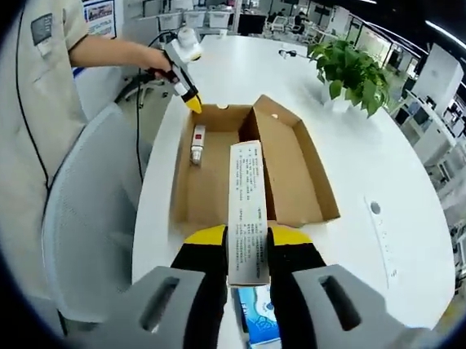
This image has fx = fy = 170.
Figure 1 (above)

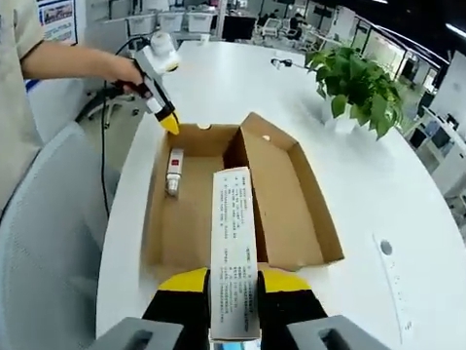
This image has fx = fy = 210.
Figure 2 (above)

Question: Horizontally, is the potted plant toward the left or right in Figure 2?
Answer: right

